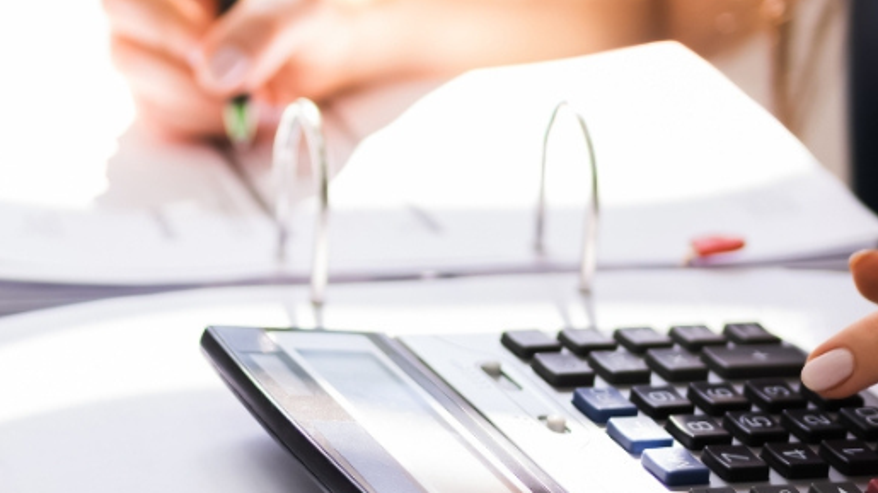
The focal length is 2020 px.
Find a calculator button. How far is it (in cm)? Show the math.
Pixel: (754, 360)
Edges: (703, 359), (803, 362)
Size in the image = sqrt((803 - 703)^2 + (362 - 359)^2) = 100 px
Real size ≈ 2.5 cm
Depth = focal length * real size / size in the image = 2020 * 2.5 / 100 = 50.5 cm
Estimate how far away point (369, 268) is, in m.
0.58
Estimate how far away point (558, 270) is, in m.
0.60
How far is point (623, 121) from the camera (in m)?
0.70
